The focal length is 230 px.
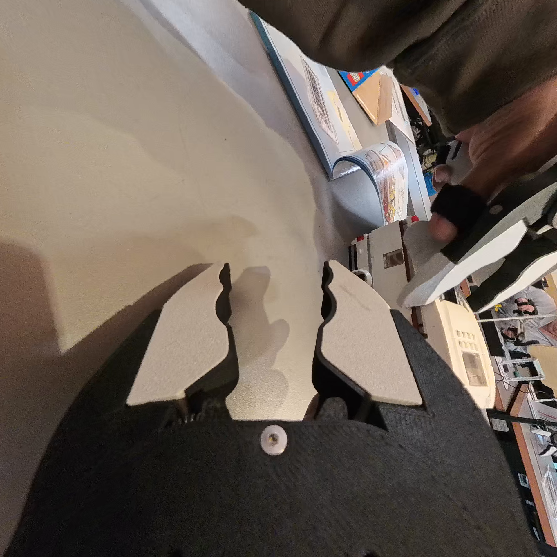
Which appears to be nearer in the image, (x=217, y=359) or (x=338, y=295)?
(x=217, y=359)

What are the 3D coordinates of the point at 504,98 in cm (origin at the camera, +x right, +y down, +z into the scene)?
(14.1, -11.3, 14.7)

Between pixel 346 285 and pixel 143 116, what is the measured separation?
0.522 feet

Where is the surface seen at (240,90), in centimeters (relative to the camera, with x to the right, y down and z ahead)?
(-3.4, -17.0, 21.1)

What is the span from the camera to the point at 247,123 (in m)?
0.21

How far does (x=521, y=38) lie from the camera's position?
130 millimetres

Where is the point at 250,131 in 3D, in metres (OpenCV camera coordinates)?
(-0.025, -0.131, 0.208)

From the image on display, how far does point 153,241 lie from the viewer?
5.18 inches

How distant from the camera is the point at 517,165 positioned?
146 mm

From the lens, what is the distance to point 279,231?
0.20m

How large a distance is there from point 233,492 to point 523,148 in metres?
0.22

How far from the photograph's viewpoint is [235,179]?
18.3 centimetres

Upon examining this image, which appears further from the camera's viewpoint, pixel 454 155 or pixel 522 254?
pixel 454 155

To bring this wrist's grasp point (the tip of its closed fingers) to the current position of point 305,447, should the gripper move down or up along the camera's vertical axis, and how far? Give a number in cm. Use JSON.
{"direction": "down", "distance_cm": 4.4}

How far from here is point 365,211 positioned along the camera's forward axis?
0.33 metres

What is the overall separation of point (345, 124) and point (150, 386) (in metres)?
0.39

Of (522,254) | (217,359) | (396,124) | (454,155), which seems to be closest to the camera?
(217,359)

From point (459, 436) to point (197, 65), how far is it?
265 millimetres

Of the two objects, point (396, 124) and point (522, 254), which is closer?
point (522, 254)

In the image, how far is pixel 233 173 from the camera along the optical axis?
18.3 centimetres

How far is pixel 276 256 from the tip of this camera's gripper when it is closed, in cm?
4.9

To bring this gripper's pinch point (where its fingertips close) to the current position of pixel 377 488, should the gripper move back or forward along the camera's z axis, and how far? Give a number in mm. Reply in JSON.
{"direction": "back", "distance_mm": 101}

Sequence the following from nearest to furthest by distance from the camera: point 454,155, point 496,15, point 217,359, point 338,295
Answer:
point 217,359 < point 338,295 < point 496,15 < point 454,155

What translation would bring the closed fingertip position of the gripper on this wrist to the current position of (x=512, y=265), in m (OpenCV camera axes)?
(0.188, -0.002, 0.042)

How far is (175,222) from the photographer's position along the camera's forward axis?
0.468 ft

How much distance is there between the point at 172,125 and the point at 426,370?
0.20 meters

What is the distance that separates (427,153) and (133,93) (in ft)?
15.30
